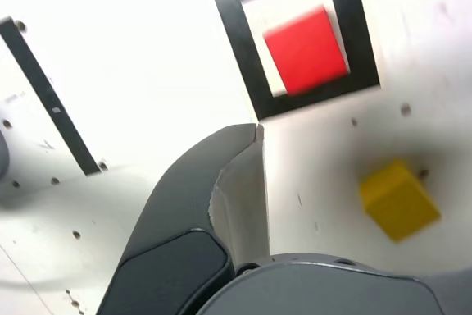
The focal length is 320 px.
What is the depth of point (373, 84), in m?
0.236
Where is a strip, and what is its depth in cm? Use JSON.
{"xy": [45, 95], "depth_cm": 29.0}
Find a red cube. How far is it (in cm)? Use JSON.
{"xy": [306, 50], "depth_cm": 19.9}
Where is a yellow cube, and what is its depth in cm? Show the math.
Position in the image: (398, 201)
Edge pixels: (376, 170), (415, 232)
Apparent size = √((415 - 376)² + (232 - 170)²) = 73 px
Actual size ≈ 5.6 cm
Depth = focal length · actual size / apparent size = 320 · 5.6 / 73 = 24.5 cm
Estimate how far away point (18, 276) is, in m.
0.405
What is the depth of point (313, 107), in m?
0.251
